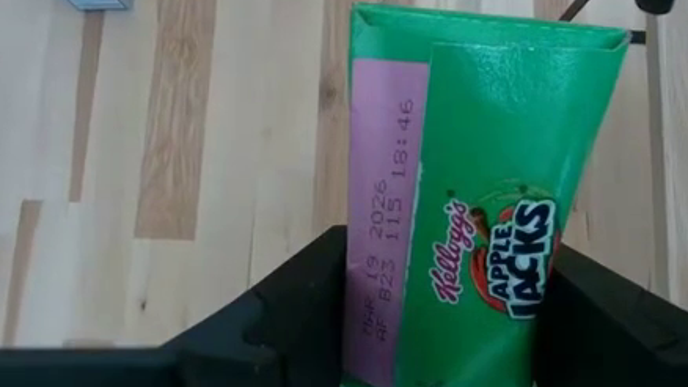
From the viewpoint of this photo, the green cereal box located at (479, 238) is 7.8 centimeters away.
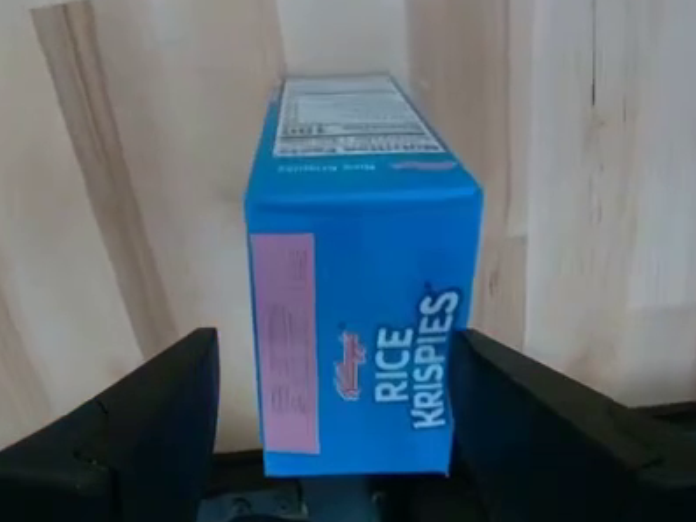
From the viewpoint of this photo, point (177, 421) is 7.5 centimeters away.
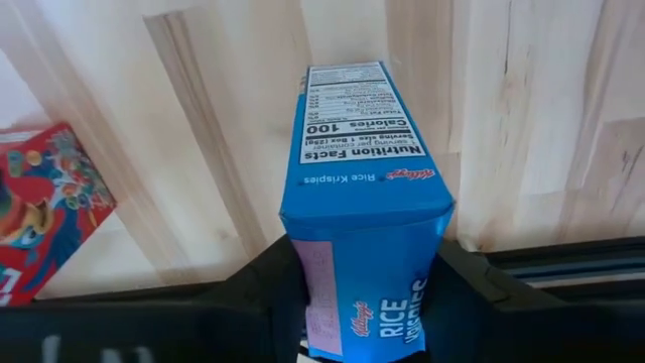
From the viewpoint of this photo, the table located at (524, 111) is 17.8 centimeters away.
